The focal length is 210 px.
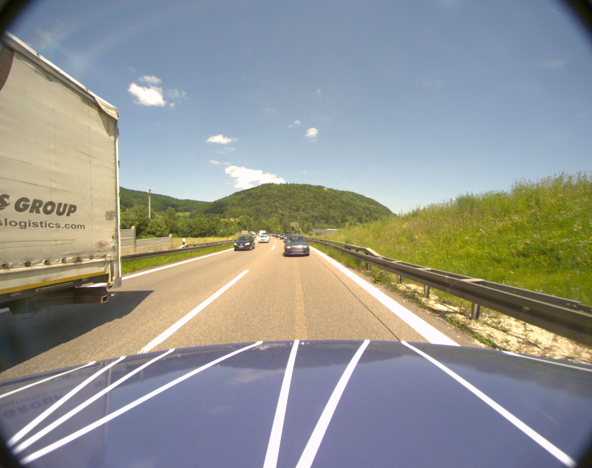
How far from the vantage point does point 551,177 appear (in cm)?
848

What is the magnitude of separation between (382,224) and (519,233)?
41.8ft

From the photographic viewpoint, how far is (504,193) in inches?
420

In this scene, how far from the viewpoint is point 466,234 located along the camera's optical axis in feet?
32.5

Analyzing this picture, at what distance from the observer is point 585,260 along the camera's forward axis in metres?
5.08

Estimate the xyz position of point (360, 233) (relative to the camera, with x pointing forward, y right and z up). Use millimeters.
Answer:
(22359, 6823, 325)

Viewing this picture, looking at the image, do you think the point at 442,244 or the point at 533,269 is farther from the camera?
the point at 442,244

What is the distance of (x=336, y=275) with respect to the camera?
316 inches

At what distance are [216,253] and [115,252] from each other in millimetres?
15655

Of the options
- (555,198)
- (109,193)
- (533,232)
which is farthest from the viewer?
(555,198)

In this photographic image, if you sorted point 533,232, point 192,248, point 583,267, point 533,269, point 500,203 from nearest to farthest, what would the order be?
point 583,267 → point 533,269 → point 533,232 → point 500,203 → point 192,248

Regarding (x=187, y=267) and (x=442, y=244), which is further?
(x=187, y=267)

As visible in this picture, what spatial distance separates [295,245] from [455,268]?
8.49 metres

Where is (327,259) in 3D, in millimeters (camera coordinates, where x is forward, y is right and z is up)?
(12585, 1811, -1415)

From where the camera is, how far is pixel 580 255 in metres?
5.32

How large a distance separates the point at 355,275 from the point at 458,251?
15.1ft

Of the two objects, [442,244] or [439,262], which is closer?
[439,262]

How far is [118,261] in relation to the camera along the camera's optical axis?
3.90m

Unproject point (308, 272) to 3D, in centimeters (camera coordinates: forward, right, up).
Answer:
(886, 47, -153)

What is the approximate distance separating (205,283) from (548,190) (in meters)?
14.0

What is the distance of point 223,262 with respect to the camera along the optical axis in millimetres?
12864

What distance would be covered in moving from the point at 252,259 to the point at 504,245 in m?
12.1

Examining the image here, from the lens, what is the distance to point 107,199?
3.68 metres
